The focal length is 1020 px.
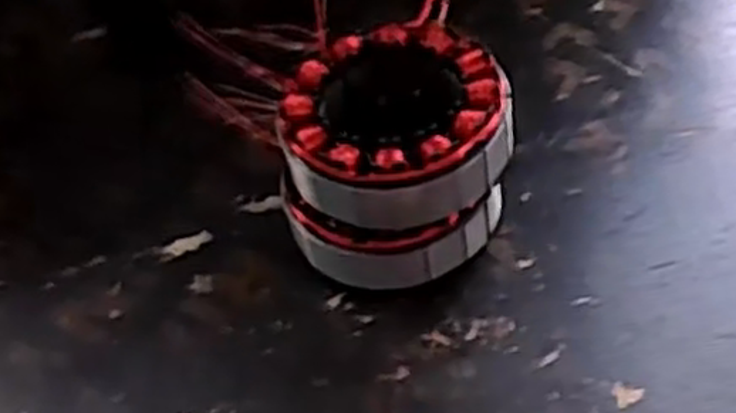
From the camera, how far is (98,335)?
0.424 metres

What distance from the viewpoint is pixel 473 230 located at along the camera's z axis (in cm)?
40.8

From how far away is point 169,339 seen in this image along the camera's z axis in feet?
1.377

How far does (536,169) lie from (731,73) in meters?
0.109

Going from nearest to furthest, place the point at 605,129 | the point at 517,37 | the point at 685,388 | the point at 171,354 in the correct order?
1. the point at 685,388
2. the point at 171,354
3. the point at 605,129
4. the point at 517,37

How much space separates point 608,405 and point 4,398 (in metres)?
0.233

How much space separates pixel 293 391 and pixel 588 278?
126 millimetres

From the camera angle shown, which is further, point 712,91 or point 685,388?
point 712,91

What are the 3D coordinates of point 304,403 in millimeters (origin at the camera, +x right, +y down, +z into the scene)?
(-24, 75, 389)

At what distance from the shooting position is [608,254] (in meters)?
0.416

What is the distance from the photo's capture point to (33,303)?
1.438 feet

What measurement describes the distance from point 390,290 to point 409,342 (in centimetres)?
2.8

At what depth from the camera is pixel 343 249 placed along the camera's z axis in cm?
40.3

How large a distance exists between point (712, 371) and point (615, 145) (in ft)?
0.413

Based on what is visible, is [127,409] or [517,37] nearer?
[127,409]

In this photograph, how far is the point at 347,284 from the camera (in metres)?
0.419

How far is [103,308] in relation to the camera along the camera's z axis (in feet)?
1.418

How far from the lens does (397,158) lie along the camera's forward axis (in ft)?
1.201

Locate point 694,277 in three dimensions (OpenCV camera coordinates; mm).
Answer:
(129, 28, 397)

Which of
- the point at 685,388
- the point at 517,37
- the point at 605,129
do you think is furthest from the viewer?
the point at 517,37

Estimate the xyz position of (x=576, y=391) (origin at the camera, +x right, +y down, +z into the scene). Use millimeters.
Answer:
(78, 69, 375)

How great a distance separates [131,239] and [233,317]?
0.231 feet

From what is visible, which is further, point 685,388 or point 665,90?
point 665,90
